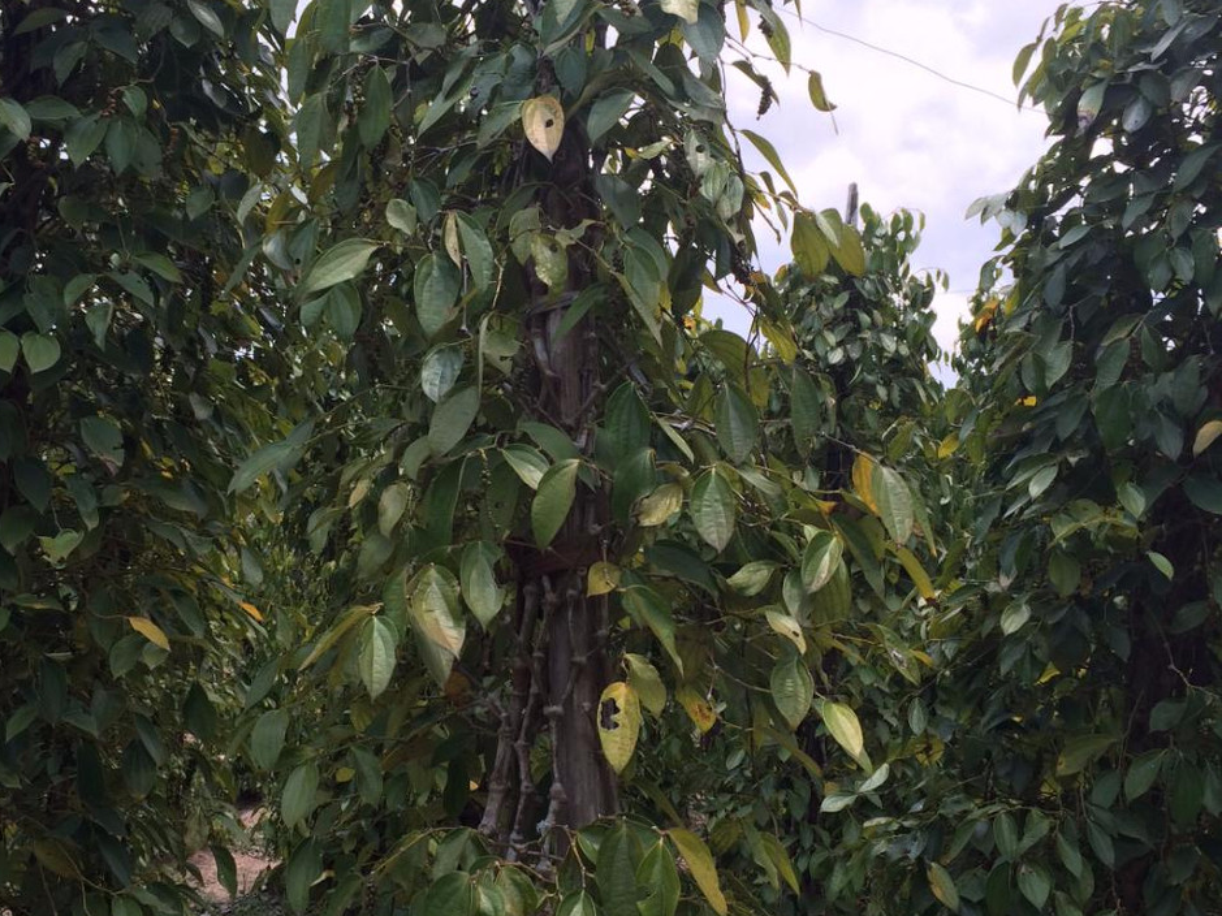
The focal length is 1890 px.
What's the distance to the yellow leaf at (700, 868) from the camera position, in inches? 88.9 inches
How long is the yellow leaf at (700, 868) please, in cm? 11.7 centimeters
